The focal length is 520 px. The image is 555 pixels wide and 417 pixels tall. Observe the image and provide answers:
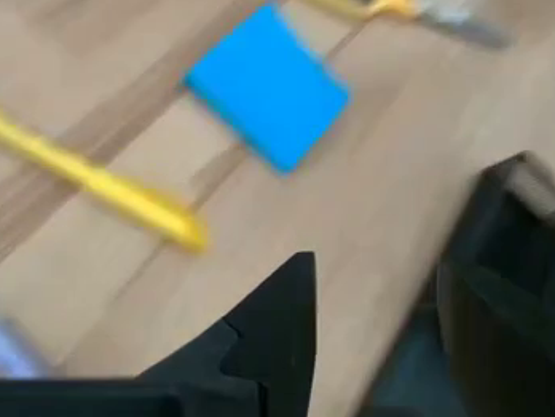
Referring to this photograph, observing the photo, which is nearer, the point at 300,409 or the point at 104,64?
the point at 300,409

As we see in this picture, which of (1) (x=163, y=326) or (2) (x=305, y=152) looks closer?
(1) (x=163, y=326)

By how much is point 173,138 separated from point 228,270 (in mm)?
75

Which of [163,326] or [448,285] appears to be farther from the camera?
[163,326]

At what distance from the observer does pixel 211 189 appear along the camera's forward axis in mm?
273

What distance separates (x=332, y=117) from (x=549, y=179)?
0.15 meters

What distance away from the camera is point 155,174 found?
0.867 ft

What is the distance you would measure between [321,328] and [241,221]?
2.77 inches

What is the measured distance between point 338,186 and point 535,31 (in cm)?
25.8

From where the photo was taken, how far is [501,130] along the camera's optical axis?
367mm

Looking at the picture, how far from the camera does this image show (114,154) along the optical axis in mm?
259

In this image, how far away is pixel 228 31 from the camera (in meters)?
0.30

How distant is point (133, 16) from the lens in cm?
28.4

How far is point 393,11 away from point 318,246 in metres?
0.18

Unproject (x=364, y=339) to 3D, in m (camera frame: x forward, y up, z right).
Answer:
(0.281, -0.071, 0.048)

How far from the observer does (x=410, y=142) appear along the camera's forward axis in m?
0.33

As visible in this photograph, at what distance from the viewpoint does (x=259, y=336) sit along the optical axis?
0.07 m

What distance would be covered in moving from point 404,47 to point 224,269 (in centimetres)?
20.6

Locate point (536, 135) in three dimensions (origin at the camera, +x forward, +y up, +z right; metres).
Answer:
(0.380, 0.057, 0.202)

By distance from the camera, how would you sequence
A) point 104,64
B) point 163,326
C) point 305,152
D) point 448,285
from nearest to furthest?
point 448,285 → point 163,326 → point 104,64 → point 305,152

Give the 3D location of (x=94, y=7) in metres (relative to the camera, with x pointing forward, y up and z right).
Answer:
(0.277, 0.107, -0.097)

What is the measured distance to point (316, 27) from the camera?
0.33 m

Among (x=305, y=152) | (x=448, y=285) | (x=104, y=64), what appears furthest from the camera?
(x=305, y=152)
